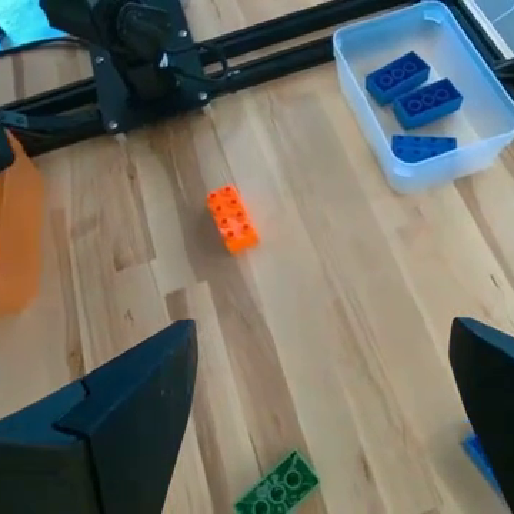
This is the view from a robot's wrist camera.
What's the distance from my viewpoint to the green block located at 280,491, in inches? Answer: 14.1 in
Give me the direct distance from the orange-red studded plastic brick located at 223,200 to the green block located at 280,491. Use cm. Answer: 26.6 cm
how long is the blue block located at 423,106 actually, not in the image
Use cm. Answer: 6.8 cm
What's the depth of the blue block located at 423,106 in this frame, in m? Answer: 0.481 m
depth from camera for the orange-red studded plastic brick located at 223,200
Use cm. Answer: 46.2 cm
